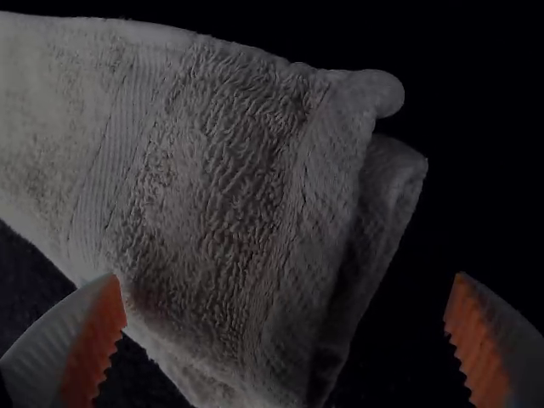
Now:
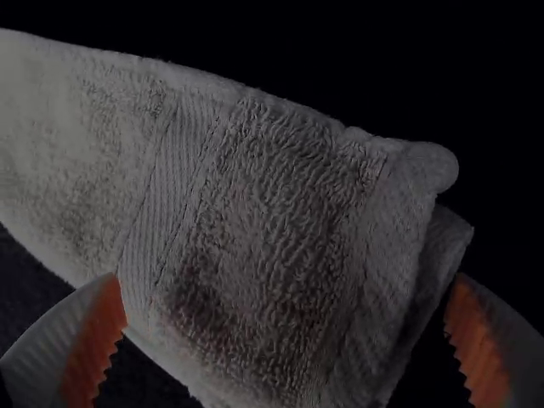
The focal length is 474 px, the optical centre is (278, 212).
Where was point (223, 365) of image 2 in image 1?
[164, 306]
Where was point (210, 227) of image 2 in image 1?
[156, 166]
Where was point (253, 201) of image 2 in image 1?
[195, 134]
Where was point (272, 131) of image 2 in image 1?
[217, 70]
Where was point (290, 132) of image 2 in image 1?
[234, 69]
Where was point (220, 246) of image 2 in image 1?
[165, 185]
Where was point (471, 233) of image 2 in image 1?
[425, 164]
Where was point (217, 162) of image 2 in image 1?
[165, 104]
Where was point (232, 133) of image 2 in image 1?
[181, 76]
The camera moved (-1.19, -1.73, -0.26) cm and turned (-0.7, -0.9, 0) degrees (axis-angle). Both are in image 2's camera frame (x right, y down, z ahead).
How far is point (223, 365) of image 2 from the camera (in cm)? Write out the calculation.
Same point in image 1: (164, 306)
Lens distortion: too large to triangulate
Depth by eye ≈ 11.8 cm
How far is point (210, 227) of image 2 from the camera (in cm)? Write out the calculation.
Same point in image 1: (156, 166)
Lens distortion: small
Corrected for the turn = (156, 166) rotated by (0.7, 0.9, 0) degrees = (164, 160)
Parallax in y = 160 − 227 = -67 px
Pixels from centre = 160 − 212 = -52 px
Depth = (focal length × move down − pixels from centre × move ahead) ÷ parallax = (474 × (-1.73) − (-52) × (-0.26)) ÷ (-67) = (-820.02 − 13.52) ÷ (-67) = -833.54 ÷ (-67) = 12.4 cm
